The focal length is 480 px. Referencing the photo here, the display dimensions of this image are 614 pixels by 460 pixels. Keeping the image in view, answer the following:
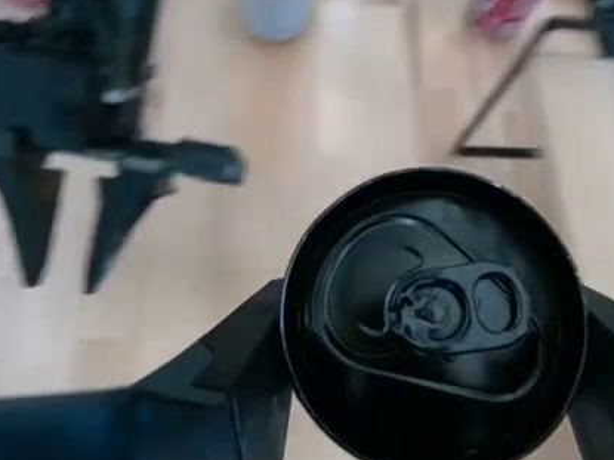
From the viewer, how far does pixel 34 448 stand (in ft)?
0.128

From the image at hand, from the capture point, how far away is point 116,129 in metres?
0.266

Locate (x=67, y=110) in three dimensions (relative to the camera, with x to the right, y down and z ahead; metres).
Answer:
(-0.111, -0.056, 0.240)

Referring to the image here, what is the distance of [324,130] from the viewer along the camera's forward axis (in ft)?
1.497

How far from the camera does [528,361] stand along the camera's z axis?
0.279ft

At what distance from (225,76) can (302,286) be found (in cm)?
41.1

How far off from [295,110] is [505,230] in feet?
1.280

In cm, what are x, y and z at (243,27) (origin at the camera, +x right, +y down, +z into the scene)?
(-6.2, -20.3, 49.1)

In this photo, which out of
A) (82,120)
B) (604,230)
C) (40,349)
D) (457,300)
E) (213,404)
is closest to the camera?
(213,404)

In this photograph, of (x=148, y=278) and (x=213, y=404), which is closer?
(x=213, y=404)

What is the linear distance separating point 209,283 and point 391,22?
333 millimetres

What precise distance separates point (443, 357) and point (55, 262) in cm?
37.8

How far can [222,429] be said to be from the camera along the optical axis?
0.220 ft

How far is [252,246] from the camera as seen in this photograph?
1.351 feet

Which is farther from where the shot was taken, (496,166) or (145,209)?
(496,166)

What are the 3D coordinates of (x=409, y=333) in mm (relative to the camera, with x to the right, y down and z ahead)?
(19, 19, 88)

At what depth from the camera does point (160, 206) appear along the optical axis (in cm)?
41.9

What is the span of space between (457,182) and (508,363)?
1.40 inches

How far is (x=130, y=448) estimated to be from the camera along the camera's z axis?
0.048 m

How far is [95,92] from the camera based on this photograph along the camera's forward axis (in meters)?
0.237

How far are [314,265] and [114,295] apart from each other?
1.089 feet

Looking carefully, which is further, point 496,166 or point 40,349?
point 496,166

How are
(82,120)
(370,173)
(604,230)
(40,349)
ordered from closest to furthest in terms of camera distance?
(82,120) < (604,230) < (40,349) < (370,173)
